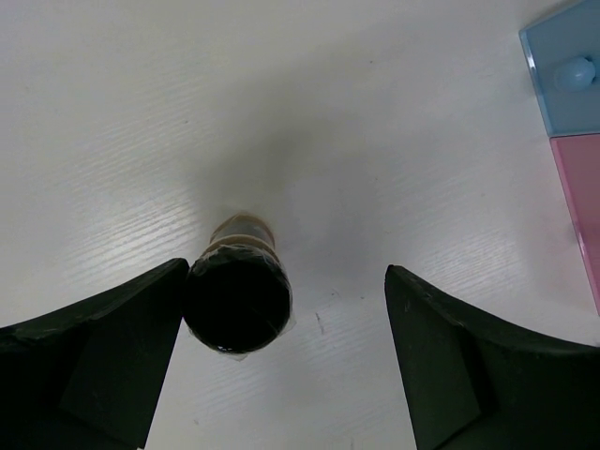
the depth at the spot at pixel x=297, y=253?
9.5 in
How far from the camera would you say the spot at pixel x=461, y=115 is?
9.5 in
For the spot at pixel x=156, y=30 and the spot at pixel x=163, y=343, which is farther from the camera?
the spot at pixel x=156, y=30
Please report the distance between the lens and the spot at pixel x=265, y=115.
8.8 in
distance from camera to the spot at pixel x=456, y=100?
9.4 in
